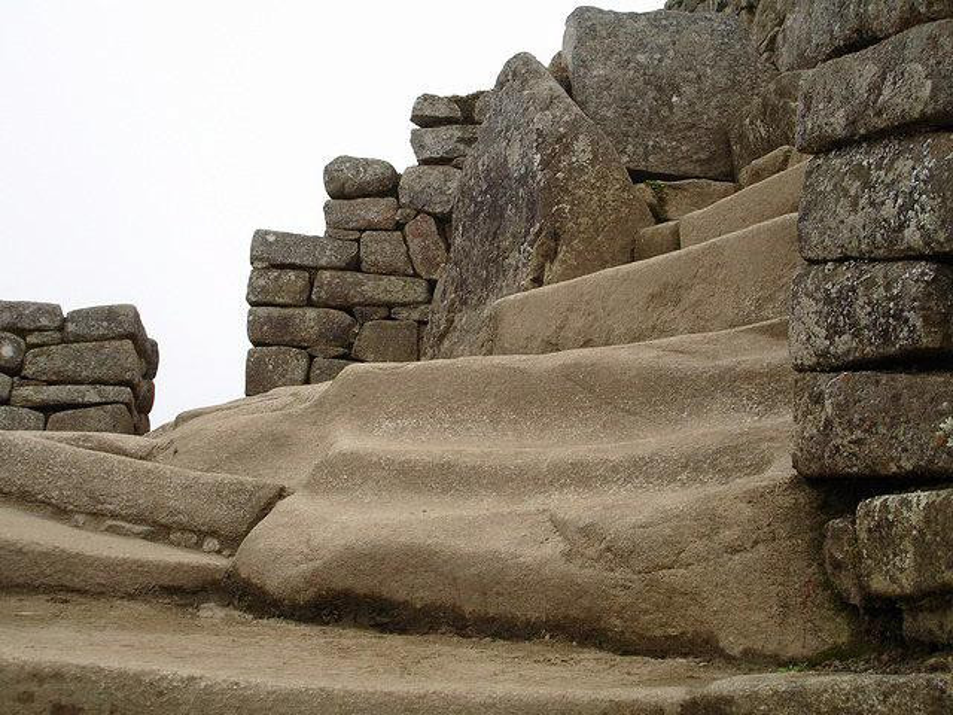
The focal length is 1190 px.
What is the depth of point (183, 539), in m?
3.941
